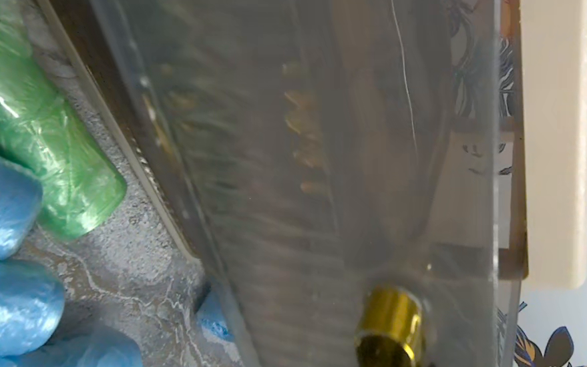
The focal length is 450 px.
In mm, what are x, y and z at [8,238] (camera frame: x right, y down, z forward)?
(-105, 19, 204)

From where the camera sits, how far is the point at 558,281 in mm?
211

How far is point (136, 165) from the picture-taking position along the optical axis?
0.30 metres

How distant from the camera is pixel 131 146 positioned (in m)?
0.30

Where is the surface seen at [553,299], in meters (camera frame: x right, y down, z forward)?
(0.341, 0.145, 0.537)

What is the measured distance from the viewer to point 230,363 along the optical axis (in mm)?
385

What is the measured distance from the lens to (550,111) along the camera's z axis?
16.2cm

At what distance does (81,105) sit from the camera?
271mm

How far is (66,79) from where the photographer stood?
0.26 metres

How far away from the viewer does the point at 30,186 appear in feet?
0.69

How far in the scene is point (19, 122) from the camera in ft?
0.70
